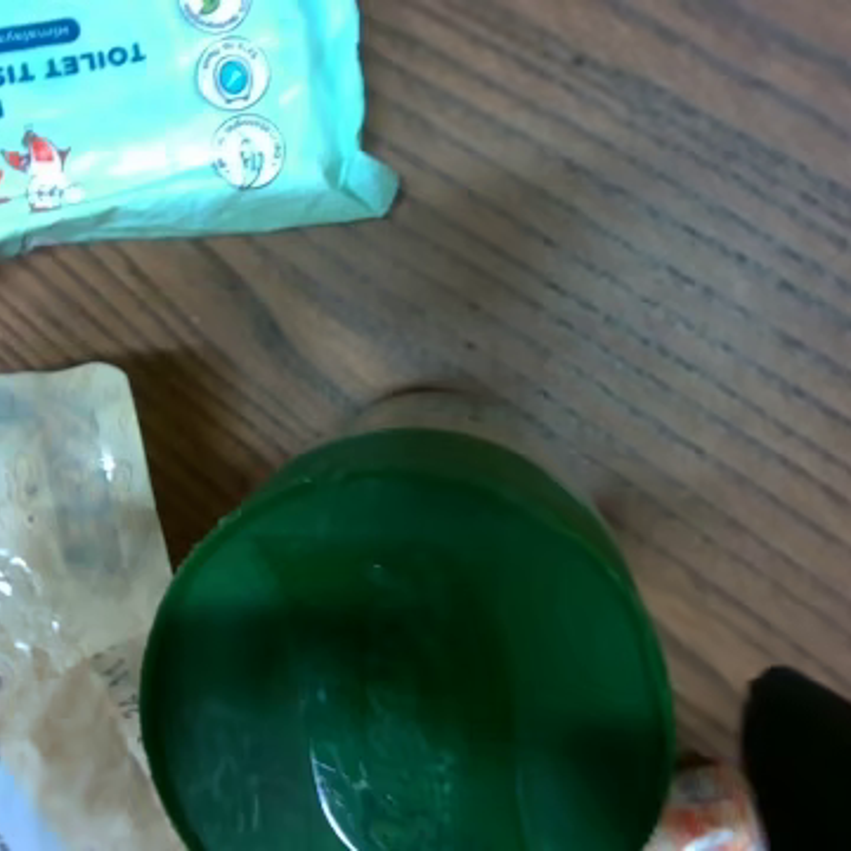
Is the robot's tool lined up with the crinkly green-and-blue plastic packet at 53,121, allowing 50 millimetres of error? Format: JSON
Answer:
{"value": false}
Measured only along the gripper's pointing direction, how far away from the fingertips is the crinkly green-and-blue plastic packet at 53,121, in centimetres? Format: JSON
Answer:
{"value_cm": 8.5}
